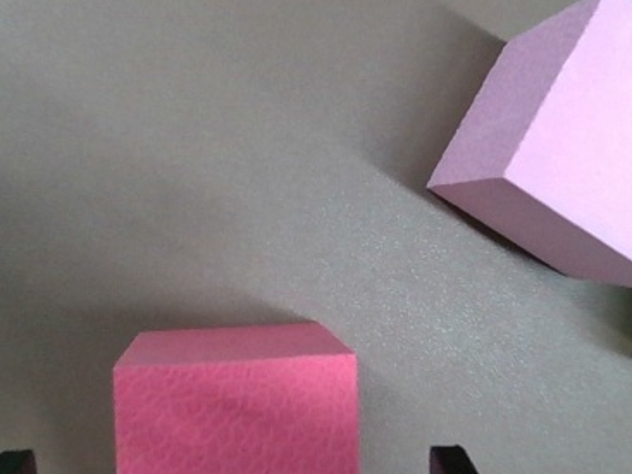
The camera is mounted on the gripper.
What's the distance from my viewpoint to the pink block @ x=612, y=135?
7.0 in

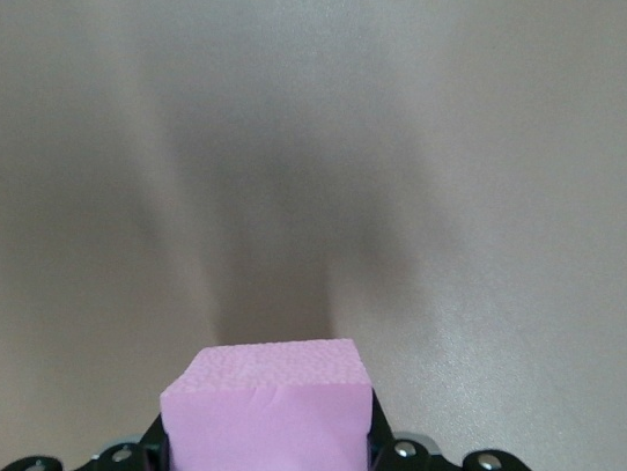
What's the distance from my viewpoint to the pink block @ x=268, y=424?
4.7 in

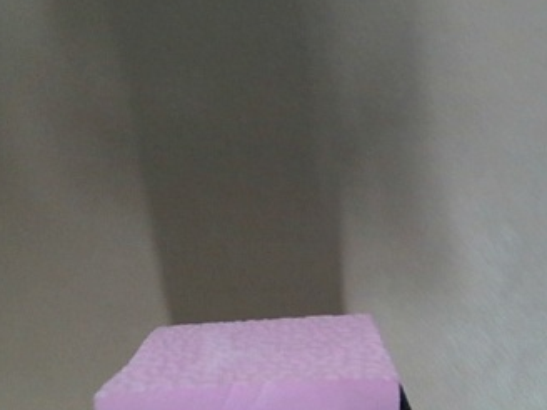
What's the distance from my viewpoint to pixel x=32, y=309?
10.1 in

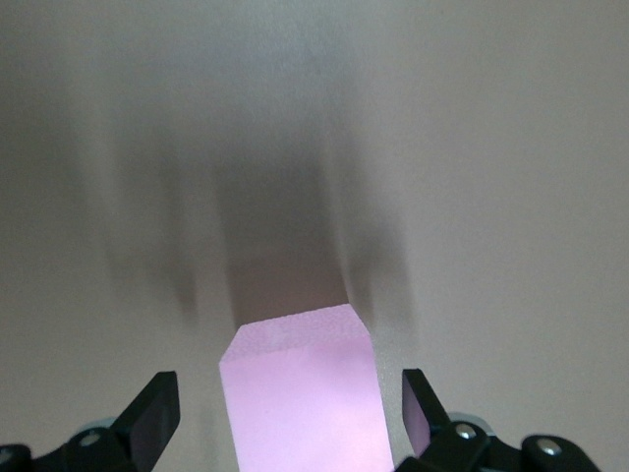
What's the distance from my viewpoint to the pink block @ x=300, y=393?
5.7 in

